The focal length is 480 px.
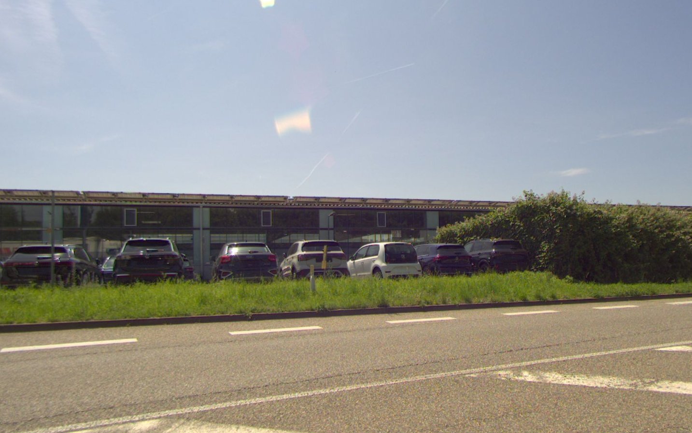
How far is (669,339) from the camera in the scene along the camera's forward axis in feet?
23.3

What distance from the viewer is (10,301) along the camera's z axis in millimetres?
8440

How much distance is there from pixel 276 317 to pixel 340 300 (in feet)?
6.59

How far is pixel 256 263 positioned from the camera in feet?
37.2

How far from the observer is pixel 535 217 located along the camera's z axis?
18.6 meters

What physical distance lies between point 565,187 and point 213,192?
67.1ft

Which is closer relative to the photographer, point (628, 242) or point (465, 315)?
point (465, 315)

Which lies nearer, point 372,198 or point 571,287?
point 571,287

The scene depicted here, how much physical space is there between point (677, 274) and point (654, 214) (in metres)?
2.41

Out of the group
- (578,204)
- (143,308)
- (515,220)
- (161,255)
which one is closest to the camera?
(143,308)

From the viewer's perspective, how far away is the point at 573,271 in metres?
17.8

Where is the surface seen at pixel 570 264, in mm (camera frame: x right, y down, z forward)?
(8358, 1707, 17583)

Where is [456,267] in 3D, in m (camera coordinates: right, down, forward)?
(3.64, 1.63, 15.56)

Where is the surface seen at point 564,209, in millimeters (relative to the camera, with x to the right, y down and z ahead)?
(8012, -253, 17351)

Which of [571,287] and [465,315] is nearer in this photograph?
[465,315]

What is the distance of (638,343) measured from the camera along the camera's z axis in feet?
22.1

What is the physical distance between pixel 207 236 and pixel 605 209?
20637 mm

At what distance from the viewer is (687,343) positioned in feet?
22.5

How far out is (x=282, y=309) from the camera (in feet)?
31.2

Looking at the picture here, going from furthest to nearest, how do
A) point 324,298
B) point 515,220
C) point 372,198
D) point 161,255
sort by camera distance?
point 372,198, point 515,220, point 161,255, point 324,298

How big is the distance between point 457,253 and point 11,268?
13.1 metres

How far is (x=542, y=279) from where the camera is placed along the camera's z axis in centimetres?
1344

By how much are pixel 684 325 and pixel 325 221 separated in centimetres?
2312
